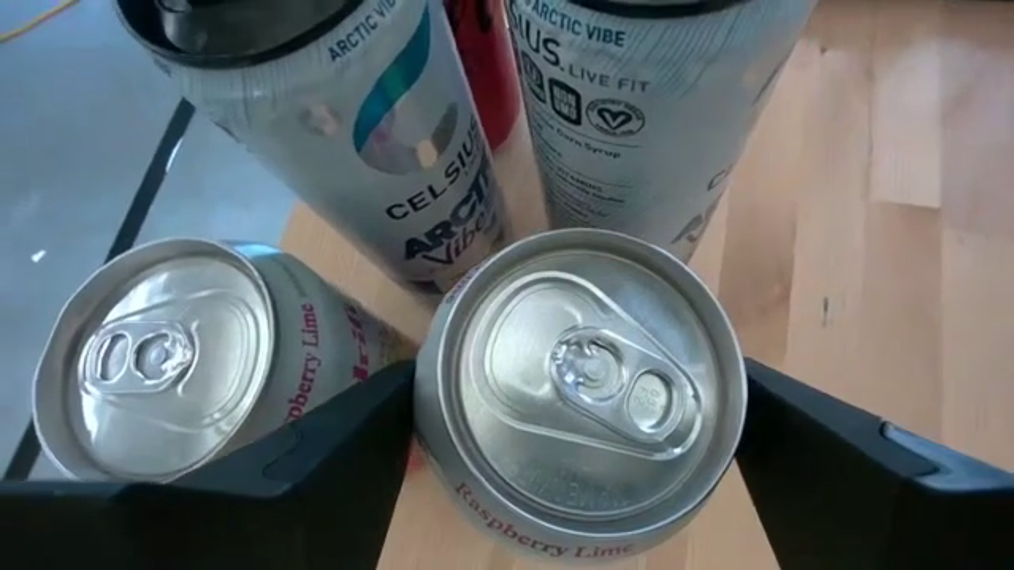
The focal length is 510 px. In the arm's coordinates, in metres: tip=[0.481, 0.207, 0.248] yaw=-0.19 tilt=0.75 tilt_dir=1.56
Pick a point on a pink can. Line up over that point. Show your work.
Pink can: pixel (579, 380)
Where the gripper would land: (558, 379)
Offset right in the image: about 0.005 m
Offset up in the image: about -0.004 m
Image right, in the arm's axes = (cos(yaw), sin(yaw)) = (cos(-0.19), sin(-0.19)) = (0.982, -0.189)
Image up, in the arm's axes = (-sin(yaw), cos(yaw)) = (0.189, 0.982)
Move = offset right * image right + offset up * image up = 0.005 * (0.982, -0.189) + (-0.004) * (0.189, 0.982) = (0.004, -0.005) m
Target = tip + move = (0.481, 0.207) + (0.004, -0.005) = (0.485, 0.202) m
Length of the move = sqrt(0.004^2 + (-0.005)^2) = 0.006 m
Already lined up (within 0.02 m)? 0.006 < 0.02, so yes
